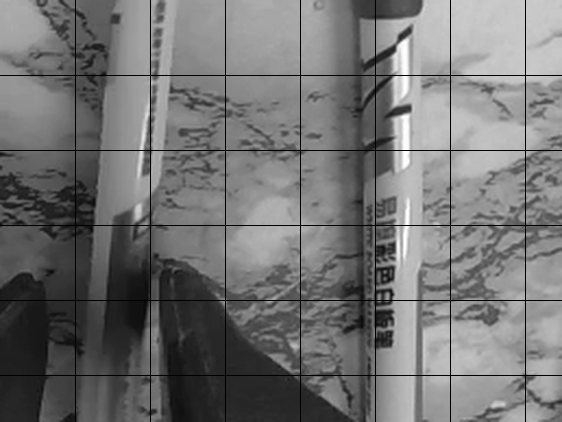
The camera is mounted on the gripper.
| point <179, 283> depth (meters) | 0.131 |
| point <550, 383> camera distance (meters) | 0.192 |
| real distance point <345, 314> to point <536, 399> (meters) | 0.051 |
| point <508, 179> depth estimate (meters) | 0.173 |
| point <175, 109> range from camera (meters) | 0.146 |
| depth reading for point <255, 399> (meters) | 0.090 |
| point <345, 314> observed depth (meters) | 0.170 |
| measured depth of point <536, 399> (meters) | 0.192 |
